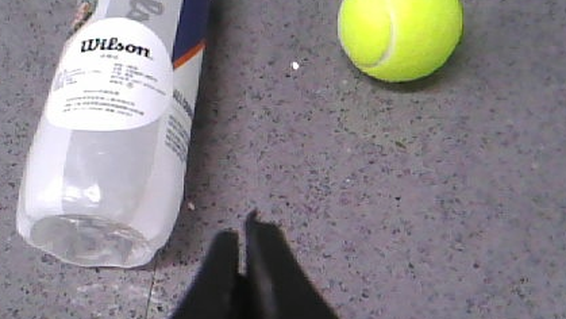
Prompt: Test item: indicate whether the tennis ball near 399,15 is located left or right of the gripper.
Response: right

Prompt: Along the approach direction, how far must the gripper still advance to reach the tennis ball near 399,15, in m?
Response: around 0.235 metres

